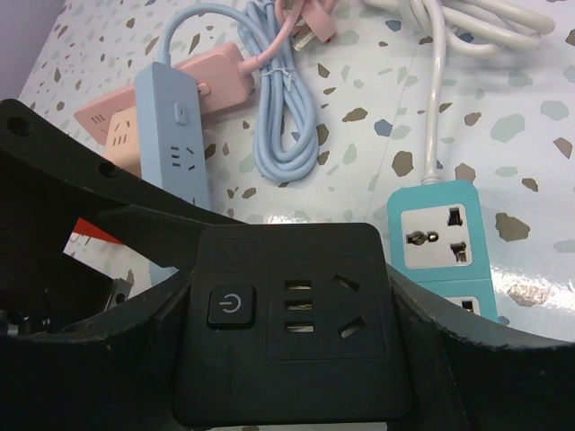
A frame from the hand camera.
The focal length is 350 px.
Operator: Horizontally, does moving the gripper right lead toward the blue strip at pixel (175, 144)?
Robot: No.
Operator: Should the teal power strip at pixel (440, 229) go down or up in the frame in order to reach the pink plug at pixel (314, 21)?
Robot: Up.
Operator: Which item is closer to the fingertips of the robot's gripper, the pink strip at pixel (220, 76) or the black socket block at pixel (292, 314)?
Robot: The black socket block.
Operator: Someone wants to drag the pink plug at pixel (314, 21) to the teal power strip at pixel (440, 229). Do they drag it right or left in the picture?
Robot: Right.
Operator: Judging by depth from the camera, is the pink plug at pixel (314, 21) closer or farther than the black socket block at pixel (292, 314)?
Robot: Farther.
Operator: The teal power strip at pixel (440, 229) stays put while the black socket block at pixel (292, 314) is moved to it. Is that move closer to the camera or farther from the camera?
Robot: Farther.
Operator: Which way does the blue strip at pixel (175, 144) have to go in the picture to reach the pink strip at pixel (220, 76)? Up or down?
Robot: Up.
